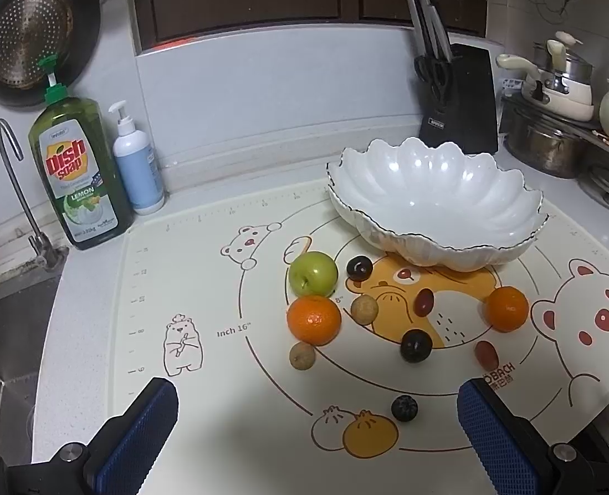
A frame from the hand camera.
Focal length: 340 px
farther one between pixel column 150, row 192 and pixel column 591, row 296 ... Pixel column 150, row 192.
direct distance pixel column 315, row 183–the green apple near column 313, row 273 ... 26.0 cm.
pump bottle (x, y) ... column 136, row 168
